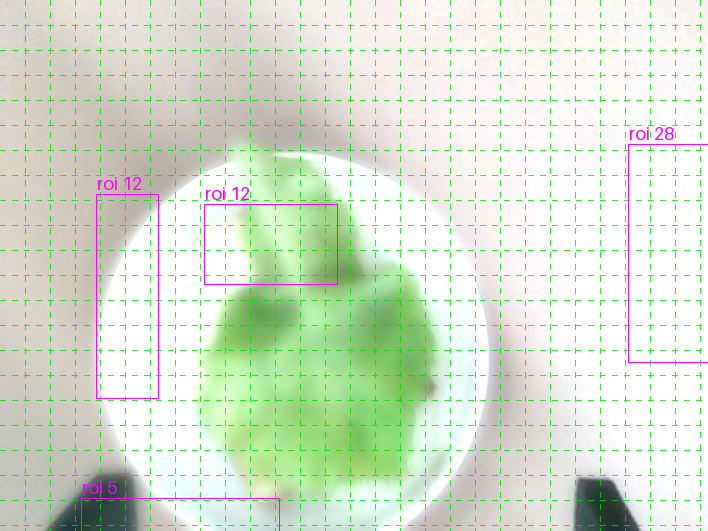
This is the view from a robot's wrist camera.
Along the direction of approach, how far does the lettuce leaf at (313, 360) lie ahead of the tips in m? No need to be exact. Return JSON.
{"value_m": 0.16}
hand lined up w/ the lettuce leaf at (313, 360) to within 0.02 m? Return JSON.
{"value": false}
